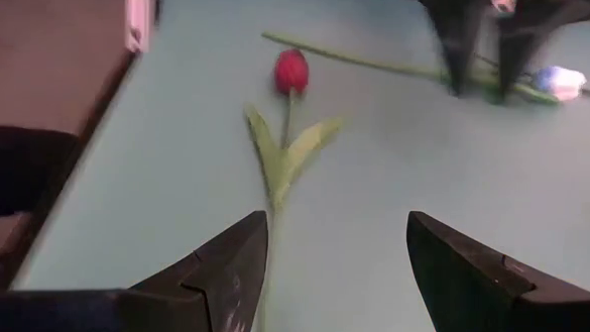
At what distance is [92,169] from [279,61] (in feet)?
0.60

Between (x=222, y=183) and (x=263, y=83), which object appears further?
(x=263, y=83)

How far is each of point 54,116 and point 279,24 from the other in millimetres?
242

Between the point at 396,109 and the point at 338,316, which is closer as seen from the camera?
the point at 338,316

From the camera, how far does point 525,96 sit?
12.96 inches

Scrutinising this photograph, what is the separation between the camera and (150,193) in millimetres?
253

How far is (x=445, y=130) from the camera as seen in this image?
303mm

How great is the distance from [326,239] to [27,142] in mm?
259

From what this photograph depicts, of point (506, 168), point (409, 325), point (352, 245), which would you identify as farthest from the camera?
point (506, 168)

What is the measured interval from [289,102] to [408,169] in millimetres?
121

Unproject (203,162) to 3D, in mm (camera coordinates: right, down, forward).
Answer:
(-75, -2, 271)

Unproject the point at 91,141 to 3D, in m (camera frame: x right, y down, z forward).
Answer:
(-0.168, -0.020, 0.276)

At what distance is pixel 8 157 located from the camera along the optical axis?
0.885 feet

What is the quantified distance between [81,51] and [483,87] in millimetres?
424

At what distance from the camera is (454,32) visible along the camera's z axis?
0.722 feet

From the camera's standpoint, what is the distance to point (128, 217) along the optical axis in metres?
0.24

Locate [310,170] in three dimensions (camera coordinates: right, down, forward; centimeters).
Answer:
(1.3, 0.3, 27.1)

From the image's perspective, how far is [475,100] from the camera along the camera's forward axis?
12.95 inches

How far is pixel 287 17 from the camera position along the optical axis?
384 mm

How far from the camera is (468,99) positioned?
329 millimetres

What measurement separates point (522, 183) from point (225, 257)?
29.3 centimetres

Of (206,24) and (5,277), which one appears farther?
(206,24)

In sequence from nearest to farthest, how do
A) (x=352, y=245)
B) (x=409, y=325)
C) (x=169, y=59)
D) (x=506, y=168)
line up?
1. (x=409, y=325)
2. (x=352, y=245)
3. (x=506, y=168)
4. (x=169, y=59)
